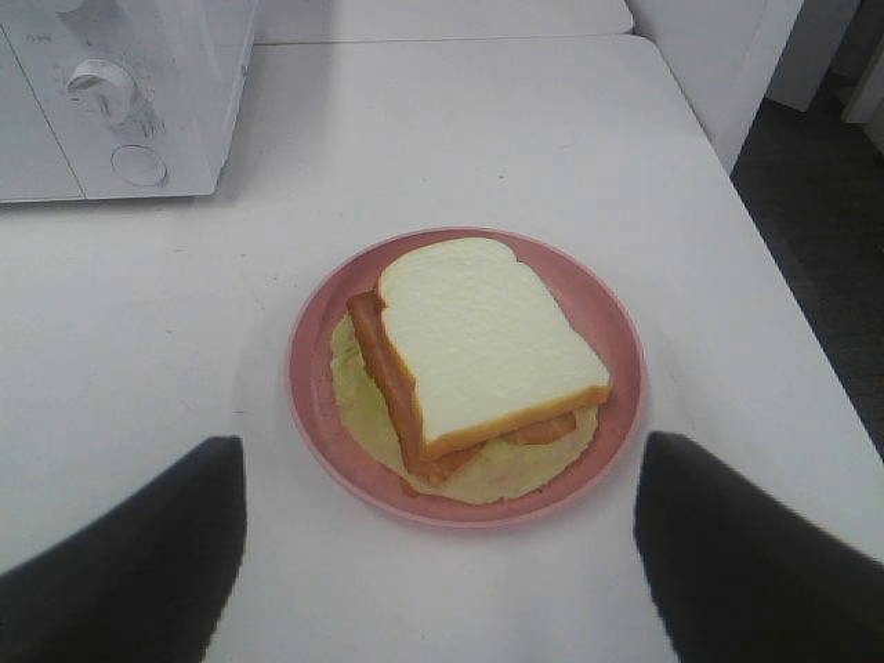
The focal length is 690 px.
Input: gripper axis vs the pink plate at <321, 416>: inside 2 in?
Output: Nope
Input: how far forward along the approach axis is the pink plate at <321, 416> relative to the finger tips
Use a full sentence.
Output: In the gripper's forward direction, the gap from the tips to the pink plate at <321, 416> measures 9.5 in.
